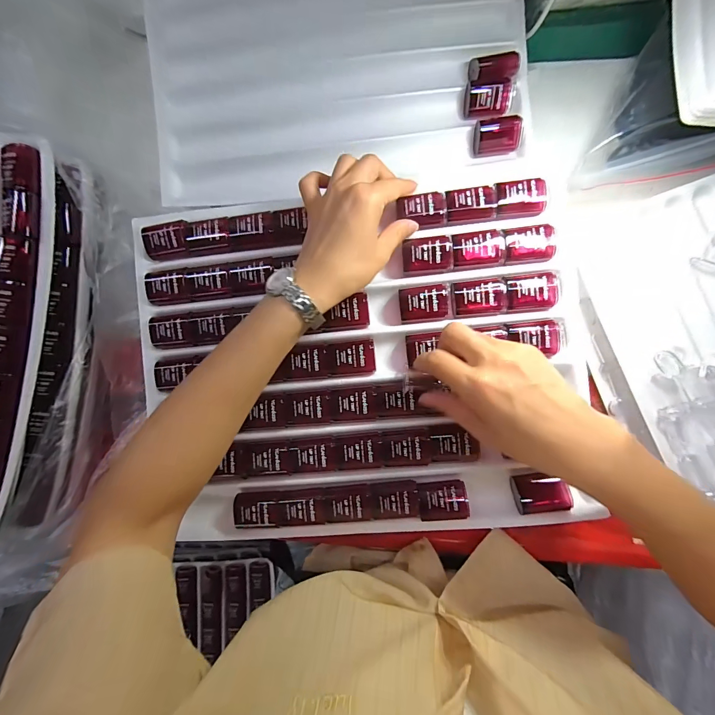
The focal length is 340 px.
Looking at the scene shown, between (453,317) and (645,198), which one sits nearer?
(453,317)

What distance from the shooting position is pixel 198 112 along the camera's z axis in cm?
39.3

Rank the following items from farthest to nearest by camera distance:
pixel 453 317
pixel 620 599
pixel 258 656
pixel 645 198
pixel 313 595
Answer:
pixel 620 599 → pixel 645 198 → pixel 453 317 → pixel 313 595 → pixel 258 656

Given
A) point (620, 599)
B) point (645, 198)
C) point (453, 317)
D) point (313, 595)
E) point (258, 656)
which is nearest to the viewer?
point (258, 656)

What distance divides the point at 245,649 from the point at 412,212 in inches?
13.40

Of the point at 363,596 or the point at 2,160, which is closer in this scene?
the point at 363,596

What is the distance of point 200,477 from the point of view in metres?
0.26

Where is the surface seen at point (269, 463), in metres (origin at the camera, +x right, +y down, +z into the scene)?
(-0.077, 0.093, 0.301)

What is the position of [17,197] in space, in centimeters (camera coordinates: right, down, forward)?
(-30.6, -14.4, 30.9)

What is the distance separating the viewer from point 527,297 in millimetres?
287

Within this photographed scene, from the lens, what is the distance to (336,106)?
17.04 inches

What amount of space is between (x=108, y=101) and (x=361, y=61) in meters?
0.33

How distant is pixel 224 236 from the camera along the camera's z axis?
0.32 metres

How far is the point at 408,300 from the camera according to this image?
0.968 feet

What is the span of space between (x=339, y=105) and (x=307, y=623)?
54.1cm

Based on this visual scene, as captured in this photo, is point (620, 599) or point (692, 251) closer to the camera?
point (692, 251)

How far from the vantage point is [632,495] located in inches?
8.33

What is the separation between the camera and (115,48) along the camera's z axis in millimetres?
429

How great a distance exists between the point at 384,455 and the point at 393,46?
0.47 m

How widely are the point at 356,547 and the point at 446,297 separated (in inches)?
10.79

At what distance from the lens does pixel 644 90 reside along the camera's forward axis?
32.5 cm

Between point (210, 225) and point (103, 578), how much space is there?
276 mm

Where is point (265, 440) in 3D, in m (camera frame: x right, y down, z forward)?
(-0.080, 0.072, 0.299)
